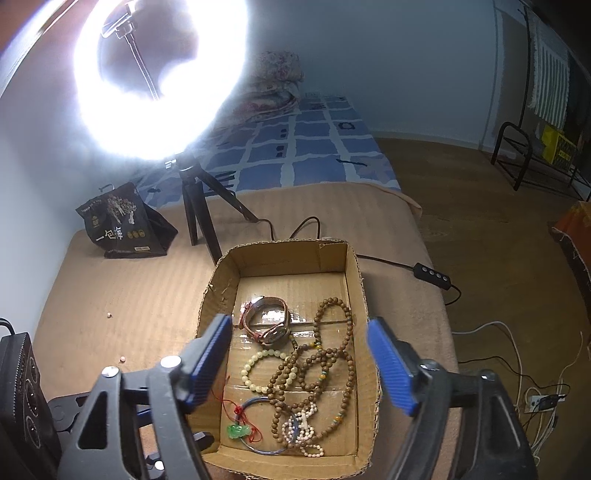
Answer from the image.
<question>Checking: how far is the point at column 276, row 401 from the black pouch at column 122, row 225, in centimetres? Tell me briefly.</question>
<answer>Around 43.0 cm, point to point.</answer>
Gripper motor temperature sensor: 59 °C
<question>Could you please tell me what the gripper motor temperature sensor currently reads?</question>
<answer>The gripper motor temperature sensor reads 59 °C.</answer>
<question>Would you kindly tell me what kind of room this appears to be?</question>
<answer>A bedroom</answer>
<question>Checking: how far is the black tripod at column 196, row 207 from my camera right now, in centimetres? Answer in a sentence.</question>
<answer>I'd say 29.2 cm.</answer>
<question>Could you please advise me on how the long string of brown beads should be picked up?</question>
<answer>Please grip it gently and lift it slowly, so that the strand doesn't snap or snag on the other pieces.</answer>
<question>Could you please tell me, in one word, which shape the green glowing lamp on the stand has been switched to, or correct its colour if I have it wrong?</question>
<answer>White</answer>
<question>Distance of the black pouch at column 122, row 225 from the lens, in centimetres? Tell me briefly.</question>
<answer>About 36.2 cm.</answer>
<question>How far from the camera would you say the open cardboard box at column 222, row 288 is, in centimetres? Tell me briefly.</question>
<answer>28.5 cm, roughly.</answer>
